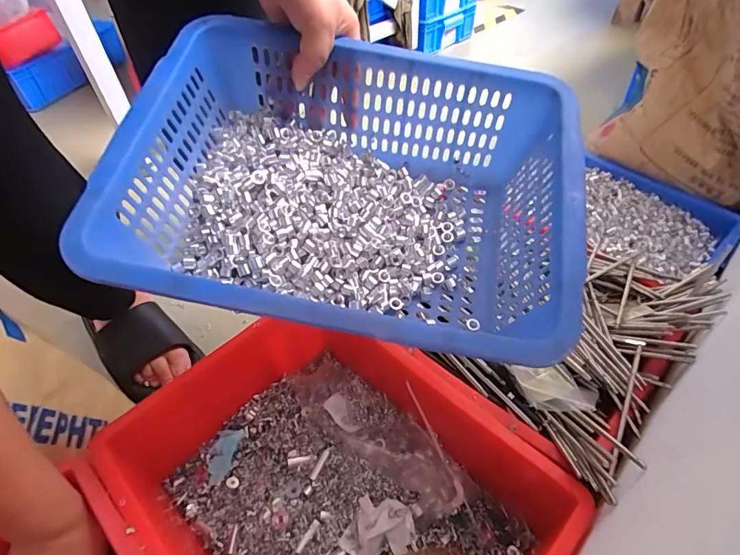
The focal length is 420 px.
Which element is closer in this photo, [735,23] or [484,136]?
[484,136]

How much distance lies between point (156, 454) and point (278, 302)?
32.5cm

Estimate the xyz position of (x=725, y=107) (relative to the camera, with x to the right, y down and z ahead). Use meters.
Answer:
(0.531, -0.252, 0.620)

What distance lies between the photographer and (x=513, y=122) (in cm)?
40.1

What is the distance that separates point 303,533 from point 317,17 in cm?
51.0

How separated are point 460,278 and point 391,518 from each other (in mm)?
270

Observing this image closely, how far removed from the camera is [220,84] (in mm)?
421

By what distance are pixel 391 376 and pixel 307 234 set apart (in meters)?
0.246

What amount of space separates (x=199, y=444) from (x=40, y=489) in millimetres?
194

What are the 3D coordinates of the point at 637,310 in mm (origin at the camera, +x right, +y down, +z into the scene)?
(315, 39, 478)

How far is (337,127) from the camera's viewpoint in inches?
17.24

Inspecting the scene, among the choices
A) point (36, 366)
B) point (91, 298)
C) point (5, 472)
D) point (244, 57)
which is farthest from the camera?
point (91, 298)

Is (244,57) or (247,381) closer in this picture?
(244,57)

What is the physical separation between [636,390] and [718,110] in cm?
50.6

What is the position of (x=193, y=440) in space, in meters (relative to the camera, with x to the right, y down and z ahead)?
(-0.215, 0.200, 0.514)

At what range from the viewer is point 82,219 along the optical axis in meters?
0.299

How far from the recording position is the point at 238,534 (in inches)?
18.21

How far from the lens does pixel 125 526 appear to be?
1.209ft

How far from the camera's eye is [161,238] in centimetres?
36.3

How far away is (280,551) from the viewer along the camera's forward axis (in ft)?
1.461

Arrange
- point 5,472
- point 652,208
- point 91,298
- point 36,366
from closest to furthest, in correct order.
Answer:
point 5,472 < point 36,366 < point 91,298 < point 652,208

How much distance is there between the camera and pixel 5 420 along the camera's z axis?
32.2 cm

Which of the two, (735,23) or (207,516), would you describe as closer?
(207,516)
